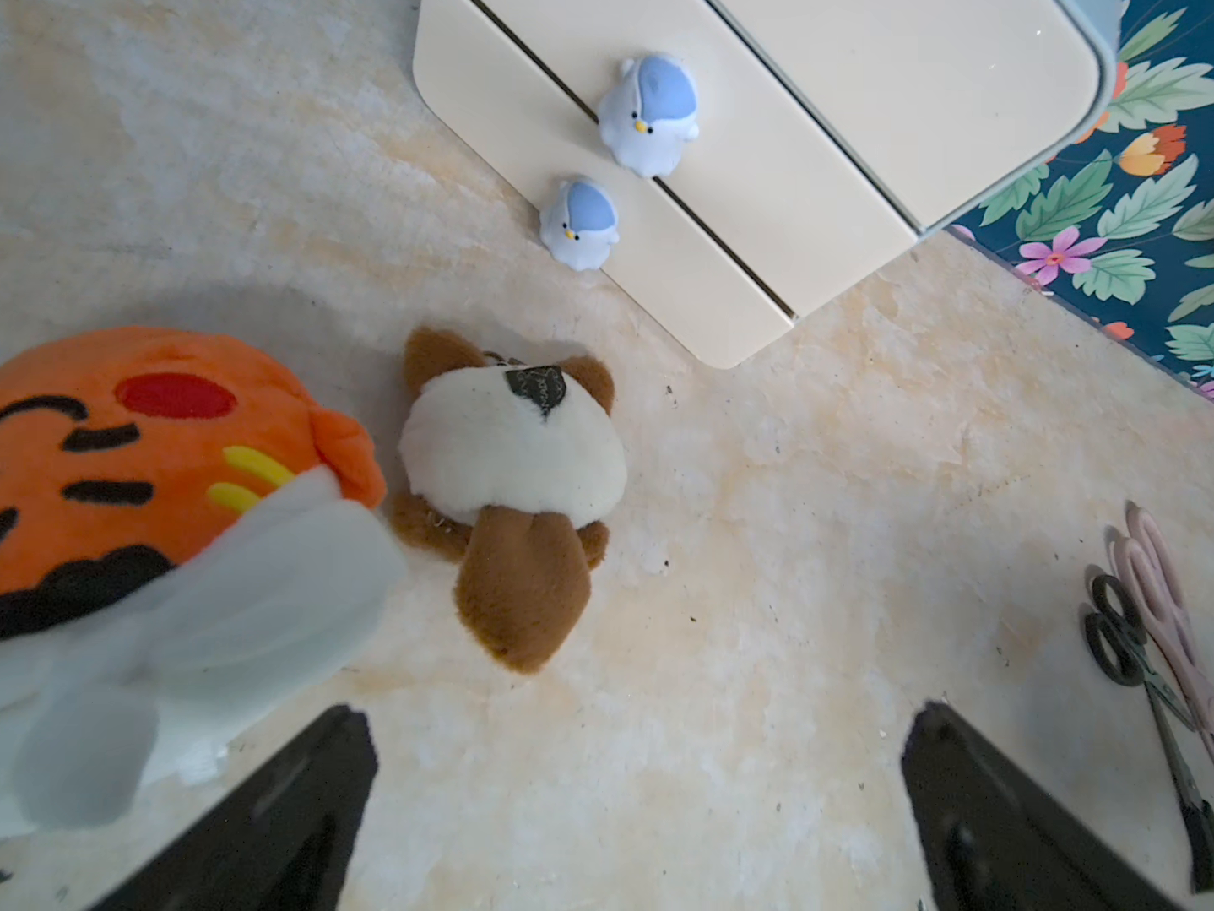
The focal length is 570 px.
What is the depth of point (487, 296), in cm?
22.5
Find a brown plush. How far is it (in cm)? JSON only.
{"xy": [525, 557], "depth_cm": 16.5}
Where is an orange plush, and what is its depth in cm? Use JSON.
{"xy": [97, 458], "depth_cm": 11.1}
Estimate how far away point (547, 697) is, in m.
0.192
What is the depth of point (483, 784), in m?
0.176
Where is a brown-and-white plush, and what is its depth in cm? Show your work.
Position in the image: (508, 444)
Edges: (498, 661), (519, 363)
Apparent size = √((519 − 498)² + (661 − 363)²) = 299 px
Physical size ≈ 8.4 cm
Depth = focal length × physical size ÷ apparent size = 570 × 8.4 ÷ 299 = 16.0 cm
